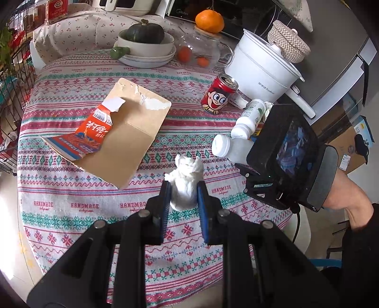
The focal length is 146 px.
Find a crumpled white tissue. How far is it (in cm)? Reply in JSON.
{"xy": [186, 182], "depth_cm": 11.5}
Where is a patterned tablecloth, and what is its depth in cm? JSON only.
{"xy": [71, 208], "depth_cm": 13.7}
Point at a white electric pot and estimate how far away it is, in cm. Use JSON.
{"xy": [262, 71], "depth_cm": 30.9}
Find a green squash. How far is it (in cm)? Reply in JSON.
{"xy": [145, 40], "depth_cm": 26.7}
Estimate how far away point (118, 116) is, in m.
0.227
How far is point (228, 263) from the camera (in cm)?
4.2
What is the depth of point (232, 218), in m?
0.069
